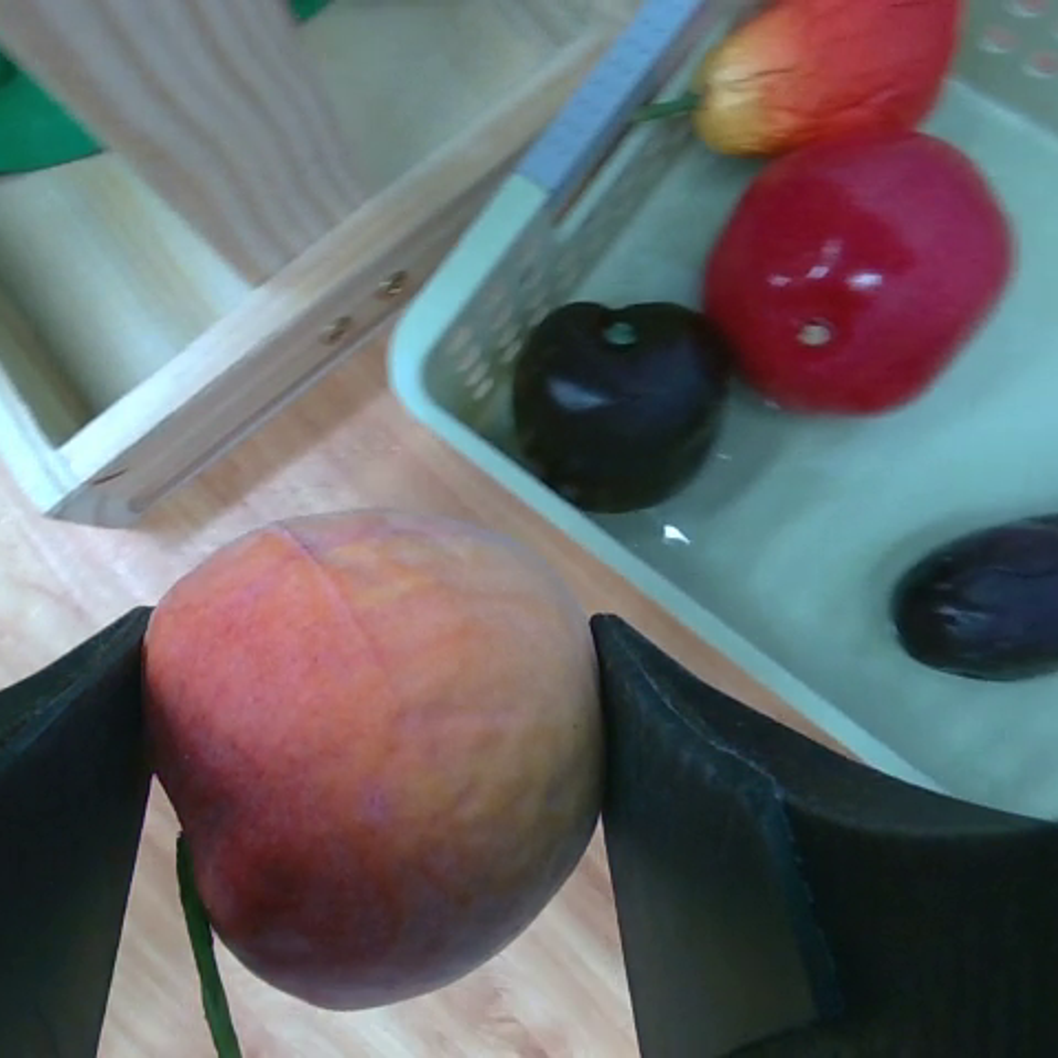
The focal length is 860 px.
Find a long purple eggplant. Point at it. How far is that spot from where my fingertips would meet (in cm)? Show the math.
Where the fingertips would meet: at (379, 636), depth: about 14.9 cm
Long purple eggplant: at (1019, 600), depth: about 22.4 cm
Ahead = object depth - fingertip depth = 22.4 - 14.9 = 7.5 cm
Right of the fingertips: about 16.6 cm
Down from the fingertips: about 0.1 cm
Total distance = sqrt(ahead^2 + right^2 + down^2) = sqrt(7.5^2 + 16.6^2 + 0.1^2) = 18.2 cm
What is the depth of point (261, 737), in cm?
10.7
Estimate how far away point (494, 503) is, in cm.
29.3
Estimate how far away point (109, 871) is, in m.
0.116
